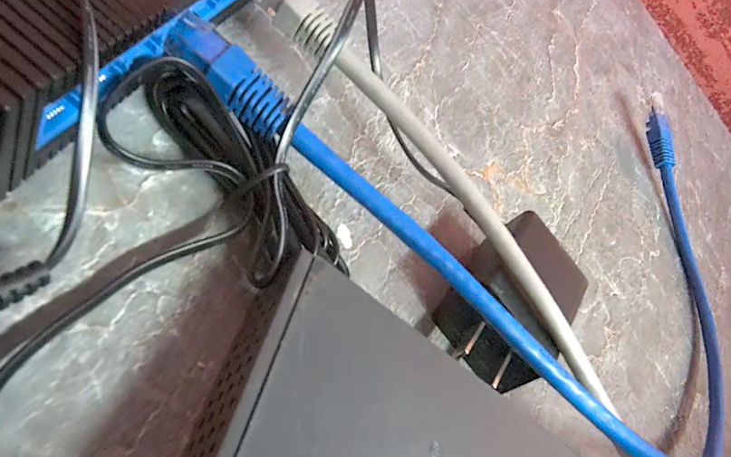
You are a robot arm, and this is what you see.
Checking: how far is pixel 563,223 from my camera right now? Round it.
29 centimeters

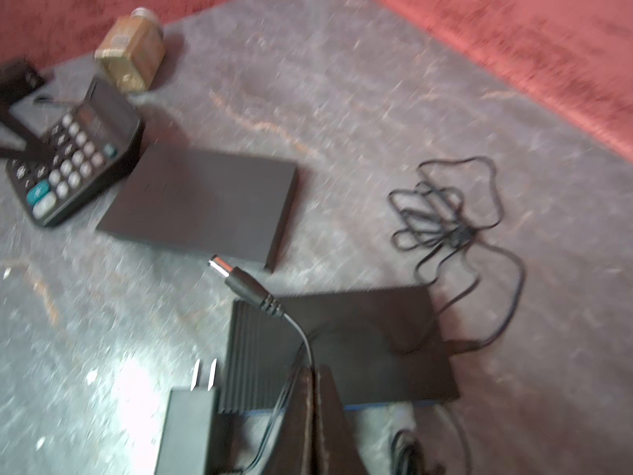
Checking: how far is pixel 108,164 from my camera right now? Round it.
27 centimeters

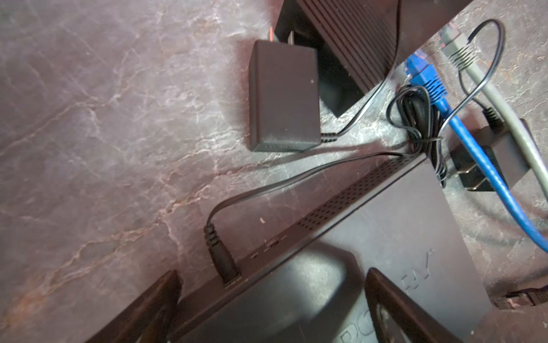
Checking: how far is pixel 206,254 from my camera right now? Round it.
10 centimeters

